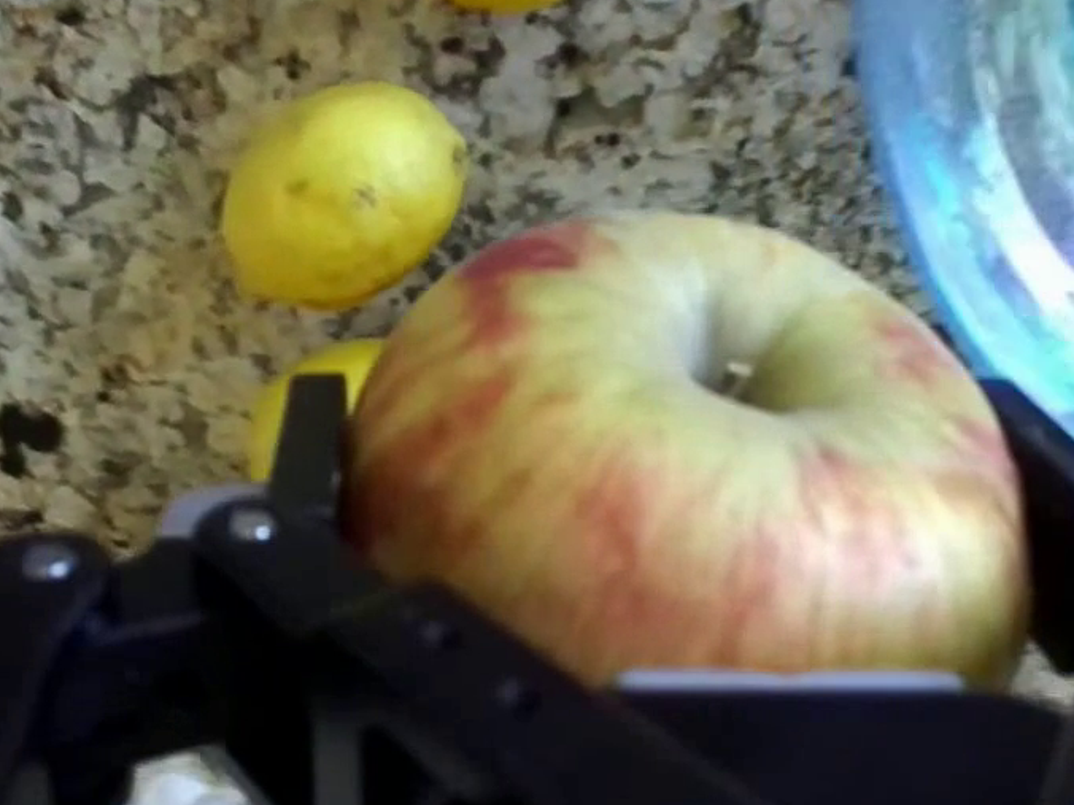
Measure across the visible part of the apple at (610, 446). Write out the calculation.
Physical span: about 7.4 cm
Edges: (355, 445), (1006, 450)
Span in the image = sqrt((1006 - 355)^2 + (450 - 445)^2) = 651 px
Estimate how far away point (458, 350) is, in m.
0.132
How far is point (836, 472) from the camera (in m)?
0.118
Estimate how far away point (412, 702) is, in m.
0.085
